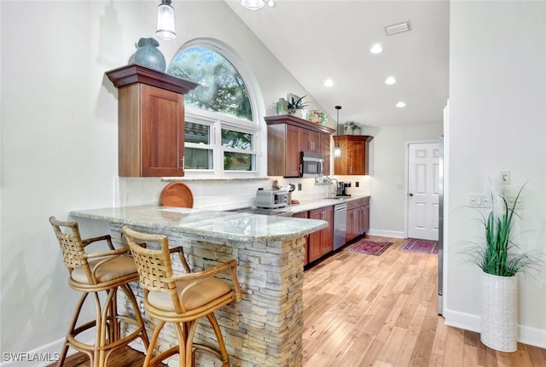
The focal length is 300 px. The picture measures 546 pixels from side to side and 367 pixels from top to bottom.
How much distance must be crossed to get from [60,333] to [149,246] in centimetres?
93

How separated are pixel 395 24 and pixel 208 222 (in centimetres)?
333

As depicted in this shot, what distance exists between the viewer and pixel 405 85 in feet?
16.0

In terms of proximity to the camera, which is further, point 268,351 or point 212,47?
point 212,47

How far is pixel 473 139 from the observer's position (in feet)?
8.63

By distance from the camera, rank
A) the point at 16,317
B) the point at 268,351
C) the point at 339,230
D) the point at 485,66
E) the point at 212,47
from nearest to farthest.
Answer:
the point at 268,351, the point at 16,317, the point at 485,66, the point at 212,47, the point at 339,230

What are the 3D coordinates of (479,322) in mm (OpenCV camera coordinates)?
(1778, 1191, 2590)

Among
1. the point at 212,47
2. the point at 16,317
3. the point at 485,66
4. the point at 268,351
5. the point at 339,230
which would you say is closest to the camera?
the point at 268,351

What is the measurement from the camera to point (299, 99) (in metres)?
4.96

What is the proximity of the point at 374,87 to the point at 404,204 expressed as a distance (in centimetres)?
266

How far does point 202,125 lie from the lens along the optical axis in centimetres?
362

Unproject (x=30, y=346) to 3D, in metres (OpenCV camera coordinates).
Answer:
(-1.72, 1.16, 2.13)

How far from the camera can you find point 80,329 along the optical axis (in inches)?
84.4

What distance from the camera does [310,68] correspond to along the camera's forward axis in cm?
477

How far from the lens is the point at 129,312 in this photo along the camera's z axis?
8.05ft

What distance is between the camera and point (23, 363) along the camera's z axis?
2.08 metres

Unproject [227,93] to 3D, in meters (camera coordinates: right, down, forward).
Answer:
(-0.60, -1.19, 3.99)

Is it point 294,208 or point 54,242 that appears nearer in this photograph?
point 54,242

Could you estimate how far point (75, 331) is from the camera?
2119mm

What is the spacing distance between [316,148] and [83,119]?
148 inches

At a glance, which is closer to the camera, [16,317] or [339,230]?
[16,317]

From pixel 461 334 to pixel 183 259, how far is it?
7.89 feet

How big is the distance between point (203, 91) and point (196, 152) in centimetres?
75
